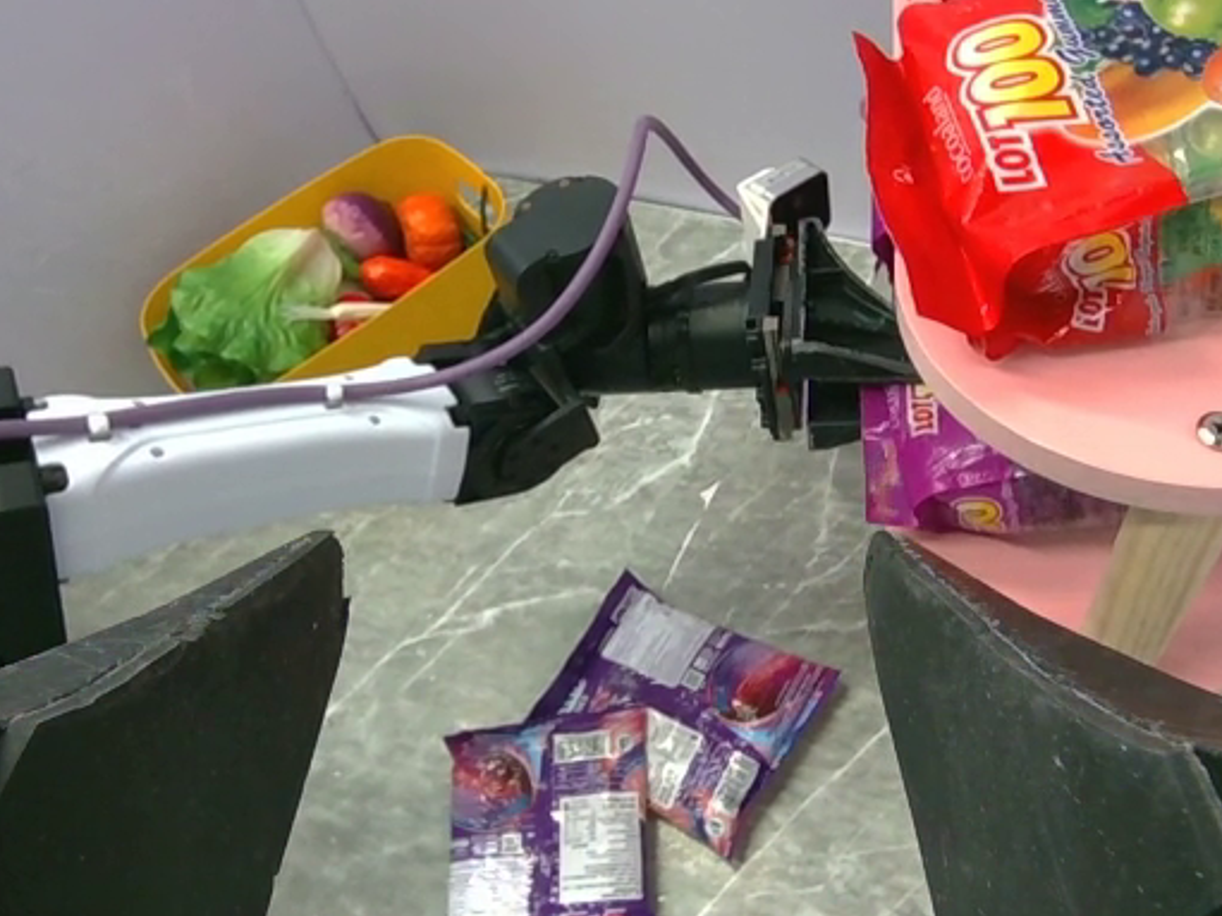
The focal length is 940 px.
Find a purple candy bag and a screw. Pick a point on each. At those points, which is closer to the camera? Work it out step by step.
Purple candy bag: at (551, 912), depth ~ 53.9 cm
Screw: at (1220, 431), depth ~ 26.5 cm
Comparison: 26.5 < 53.9
Closer: screw
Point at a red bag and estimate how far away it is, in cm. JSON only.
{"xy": [1125, 139], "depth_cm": 27.0}
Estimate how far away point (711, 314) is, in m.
0.47
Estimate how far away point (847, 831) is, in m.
0.56
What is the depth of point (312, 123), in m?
0.97
